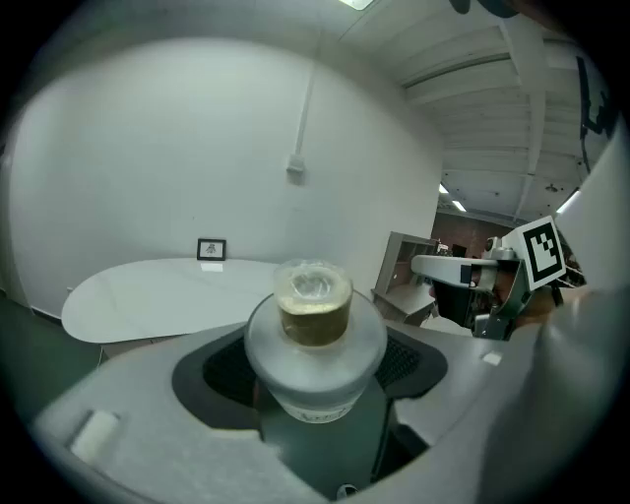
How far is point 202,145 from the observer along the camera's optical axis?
55.5 centimetres

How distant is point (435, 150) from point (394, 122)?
0.961 m

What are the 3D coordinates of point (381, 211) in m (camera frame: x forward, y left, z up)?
(1.207, -0.577, 0.343)

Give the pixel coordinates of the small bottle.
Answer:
(313, 334)

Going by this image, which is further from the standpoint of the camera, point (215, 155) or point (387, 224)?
point (387, 224)

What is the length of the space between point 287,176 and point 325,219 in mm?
364

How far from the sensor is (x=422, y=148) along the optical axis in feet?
4.197

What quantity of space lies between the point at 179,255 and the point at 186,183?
0.386m

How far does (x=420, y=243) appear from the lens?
144.0 cm

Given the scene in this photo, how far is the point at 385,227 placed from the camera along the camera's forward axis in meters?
1.284

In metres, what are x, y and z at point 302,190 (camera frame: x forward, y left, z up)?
(0.865, 0.075, 0.366)

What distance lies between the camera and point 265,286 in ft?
2.005

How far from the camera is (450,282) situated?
0.136 m

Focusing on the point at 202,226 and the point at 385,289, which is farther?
the point at 385,289

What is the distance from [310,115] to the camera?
736 mm

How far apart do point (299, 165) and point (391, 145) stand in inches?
36.87

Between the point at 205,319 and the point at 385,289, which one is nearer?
the point at 205,319

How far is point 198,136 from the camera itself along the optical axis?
52.9 cm
